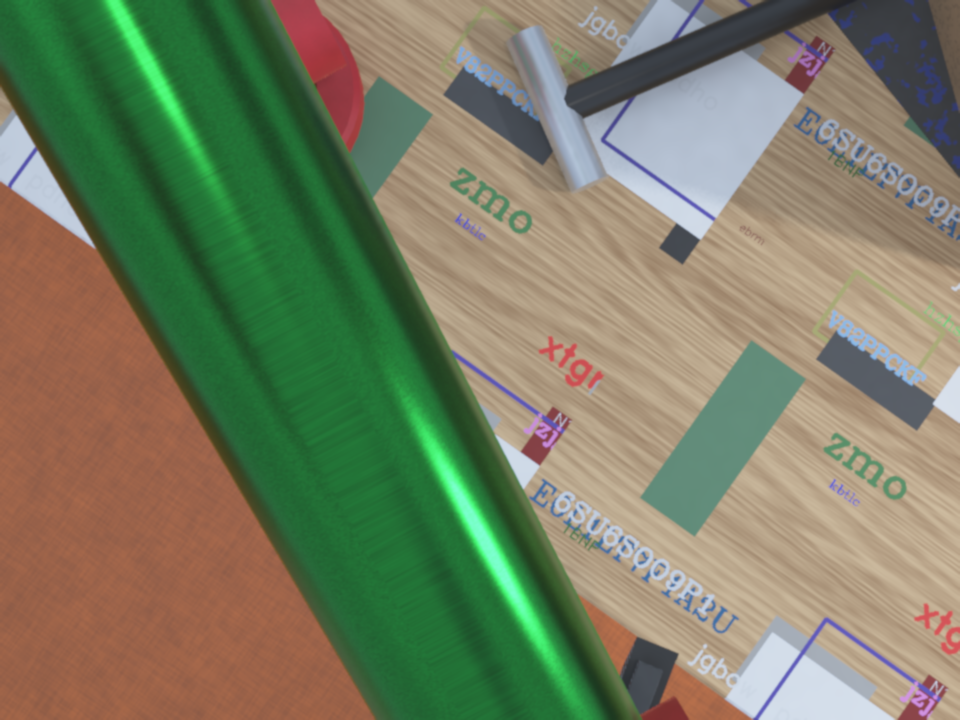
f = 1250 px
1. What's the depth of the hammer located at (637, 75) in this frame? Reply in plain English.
32.4in.
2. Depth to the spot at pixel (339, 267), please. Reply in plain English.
Maybe 13.3in.
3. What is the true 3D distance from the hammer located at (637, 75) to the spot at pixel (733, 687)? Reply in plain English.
Looks like 16.3in.
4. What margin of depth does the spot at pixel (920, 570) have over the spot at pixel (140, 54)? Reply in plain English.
Something like 20.8in.
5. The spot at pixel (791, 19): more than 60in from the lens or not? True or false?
false
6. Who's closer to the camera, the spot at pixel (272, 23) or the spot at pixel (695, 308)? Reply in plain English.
The nearer one is the spot at pixel (272, 23).
